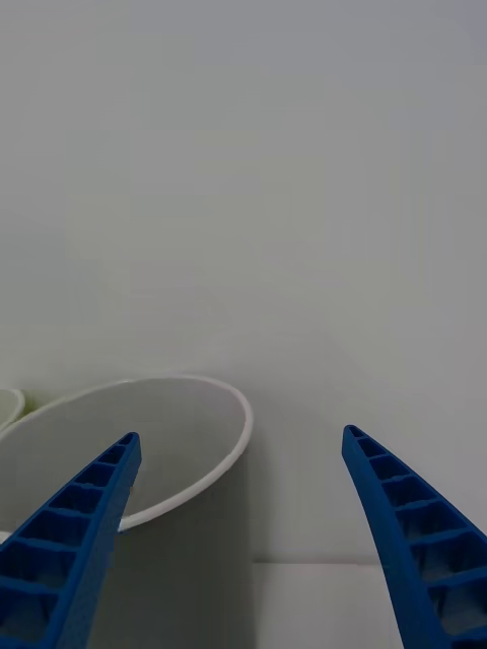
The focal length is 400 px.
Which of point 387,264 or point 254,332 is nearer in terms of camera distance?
point 387,264

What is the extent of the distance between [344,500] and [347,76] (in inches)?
15.53

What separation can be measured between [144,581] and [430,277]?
308 millimetres

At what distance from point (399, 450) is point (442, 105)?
0.995 feet

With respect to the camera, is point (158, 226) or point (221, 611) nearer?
point (221, 611)

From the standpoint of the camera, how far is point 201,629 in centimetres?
26.8

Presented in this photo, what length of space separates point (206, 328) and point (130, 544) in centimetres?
20.1

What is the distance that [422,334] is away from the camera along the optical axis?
1.149ft

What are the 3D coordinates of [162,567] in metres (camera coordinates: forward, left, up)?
(0.236, 0.046, -0.143)

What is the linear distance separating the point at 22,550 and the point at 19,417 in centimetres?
34.3

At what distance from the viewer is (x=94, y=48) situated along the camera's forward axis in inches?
13.34

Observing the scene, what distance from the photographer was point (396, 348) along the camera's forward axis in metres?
0.358

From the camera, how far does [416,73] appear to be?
293 millimetres

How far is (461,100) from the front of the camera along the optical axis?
0.957 ft

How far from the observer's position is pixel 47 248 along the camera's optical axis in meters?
0.385

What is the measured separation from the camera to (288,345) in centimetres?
37.2

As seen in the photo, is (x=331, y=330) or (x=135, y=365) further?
(x=135, y=365)

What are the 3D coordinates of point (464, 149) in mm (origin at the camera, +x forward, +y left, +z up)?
(301, -171, 136)

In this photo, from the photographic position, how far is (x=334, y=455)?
1.322ft

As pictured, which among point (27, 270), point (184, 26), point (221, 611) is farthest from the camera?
point (27, 270)

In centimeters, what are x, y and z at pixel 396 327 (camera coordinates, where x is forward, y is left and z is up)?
(35.2, -13.8, 0.0)

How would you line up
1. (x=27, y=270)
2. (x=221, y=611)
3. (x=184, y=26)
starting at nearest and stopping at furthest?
(x=221, y=611), (x=184, y=26), (x=27, y=270)

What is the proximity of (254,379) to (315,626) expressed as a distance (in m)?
0.241
